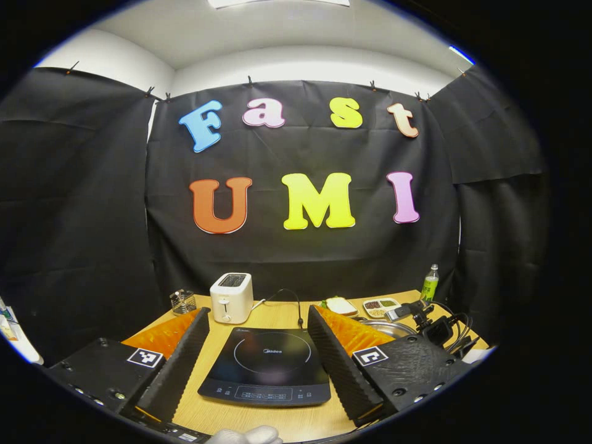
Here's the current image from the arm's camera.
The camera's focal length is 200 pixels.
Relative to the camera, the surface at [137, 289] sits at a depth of 67.0 centimeters.
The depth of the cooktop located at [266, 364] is 34.3 centimeters.
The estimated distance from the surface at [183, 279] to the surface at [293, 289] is 56.1 centimeters.
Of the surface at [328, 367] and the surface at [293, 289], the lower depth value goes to the surface at [328, 367].
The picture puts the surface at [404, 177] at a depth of 89.8 centimeters.
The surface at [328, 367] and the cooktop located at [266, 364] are 39.0 centimeters apart.
